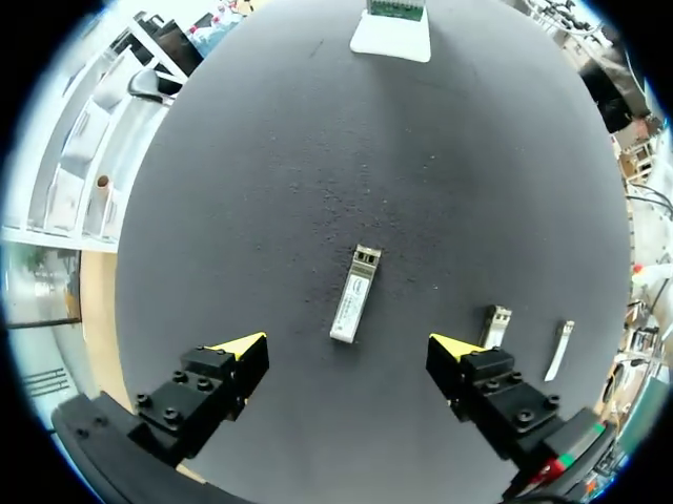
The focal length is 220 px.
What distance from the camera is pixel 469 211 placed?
0.130 m

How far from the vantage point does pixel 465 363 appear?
65 mm

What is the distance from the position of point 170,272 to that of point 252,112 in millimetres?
152

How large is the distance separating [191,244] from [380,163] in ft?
0.497

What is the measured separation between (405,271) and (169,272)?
0.600 ft

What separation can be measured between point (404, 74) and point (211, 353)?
239mm

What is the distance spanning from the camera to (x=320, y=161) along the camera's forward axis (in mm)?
139

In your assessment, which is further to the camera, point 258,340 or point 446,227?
point 446,227

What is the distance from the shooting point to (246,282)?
135mm

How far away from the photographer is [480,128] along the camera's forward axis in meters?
0.134

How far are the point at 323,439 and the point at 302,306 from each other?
106 millimetres

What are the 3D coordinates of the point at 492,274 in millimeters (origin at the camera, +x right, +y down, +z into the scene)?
(98, 12, 125)

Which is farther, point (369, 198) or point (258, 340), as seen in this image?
point (369, 198)

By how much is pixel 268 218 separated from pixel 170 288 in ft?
0.352

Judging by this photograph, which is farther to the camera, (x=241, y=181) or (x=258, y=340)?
(x=241, y=181)

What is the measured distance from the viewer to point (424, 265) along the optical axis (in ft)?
0.424

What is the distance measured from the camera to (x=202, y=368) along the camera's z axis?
0.060 m

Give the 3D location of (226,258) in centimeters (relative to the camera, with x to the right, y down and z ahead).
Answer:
(-8.3, 0.1, 13.8)

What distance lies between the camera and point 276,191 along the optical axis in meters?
0.139

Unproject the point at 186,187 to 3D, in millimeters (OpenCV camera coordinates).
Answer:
(-137, -59, 146)

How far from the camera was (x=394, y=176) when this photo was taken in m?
0.135
